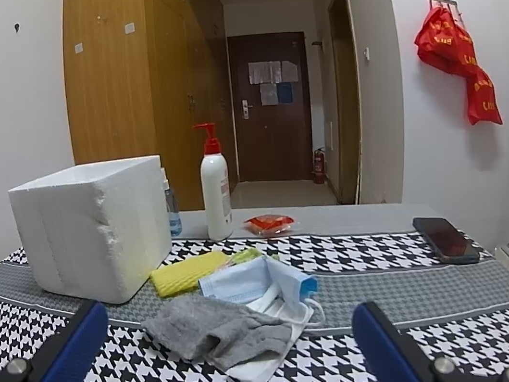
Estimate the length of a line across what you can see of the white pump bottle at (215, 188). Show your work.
Real span ≈ 20.1 cm
Opposite edges: (207, 122), (222, 239)
Span in the image = √((222 - 207)² + (239 - 122)²) = 118 px
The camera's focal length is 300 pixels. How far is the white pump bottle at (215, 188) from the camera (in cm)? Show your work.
Distance from the camera = focal length · real span / span in the image = 300 · 20.1 / 118 = 51.1 cm
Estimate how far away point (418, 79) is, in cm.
106.8
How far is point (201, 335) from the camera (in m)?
0.264
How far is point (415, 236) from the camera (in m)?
0.440
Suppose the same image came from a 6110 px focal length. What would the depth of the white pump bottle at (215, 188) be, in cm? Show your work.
Distance from the camera = focal length · real span / span in the image = 6110 · 20.1 / 118 = 1040.8 cm
